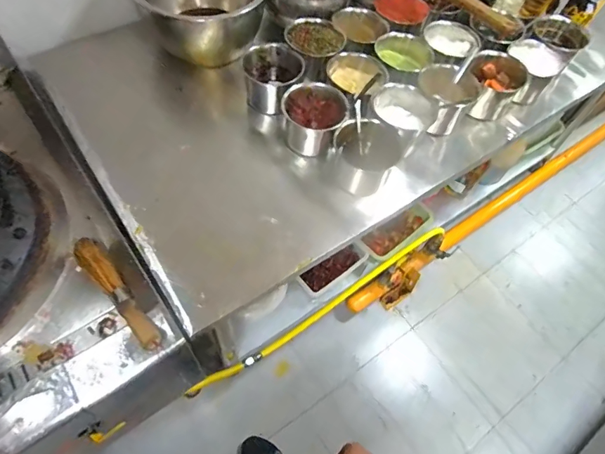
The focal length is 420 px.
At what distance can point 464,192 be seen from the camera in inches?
59.48

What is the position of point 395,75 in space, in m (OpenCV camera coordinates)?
(0.212, -0.344, 0.952)

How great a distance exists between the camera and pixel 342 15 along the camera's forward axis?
97.7 centimetres

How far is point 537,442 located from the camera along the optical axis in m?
1.250

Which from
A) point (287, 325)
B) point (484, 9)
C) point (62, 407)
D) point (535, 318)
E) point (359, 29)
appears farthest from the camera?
point (535, 318)

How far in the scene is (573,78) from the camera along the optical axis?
3.671ft

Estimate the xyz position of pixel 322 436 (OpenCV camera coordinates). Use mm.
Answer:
(62, 645, 1289)

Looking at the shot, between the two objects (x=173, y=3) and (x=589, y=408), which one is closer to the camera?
(x=173, y=3)

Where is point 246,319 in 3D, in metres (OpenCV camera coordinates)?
(-0.163, 0.268, 1.218)

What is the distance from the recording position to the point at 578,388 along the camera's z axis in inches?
53.87

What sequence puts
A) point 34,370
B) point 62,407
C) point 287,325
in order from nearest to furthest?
point 62,407
point 34,370
point 287,325

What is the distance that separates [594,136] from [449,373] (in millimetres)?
1234

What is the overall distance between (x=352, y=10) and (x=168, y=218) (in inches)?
24.76

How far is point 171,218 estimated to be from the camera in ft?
2.591

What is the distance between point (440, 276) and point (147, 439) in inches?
41.53

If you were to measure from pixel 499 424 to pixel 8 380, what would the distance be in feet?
4.256

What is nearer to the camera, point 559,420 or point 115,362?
point 115,362

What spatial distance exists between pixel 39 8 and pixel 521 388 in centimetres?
172.1

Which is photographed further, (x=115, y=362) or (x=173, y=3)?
(x=173, y=3)

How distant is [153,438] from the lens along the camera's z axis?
117.4cm

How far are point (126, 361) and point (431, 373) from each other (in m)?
1.082

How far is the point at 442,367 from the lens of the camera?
1.401m

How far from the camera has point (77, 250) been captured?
701mm
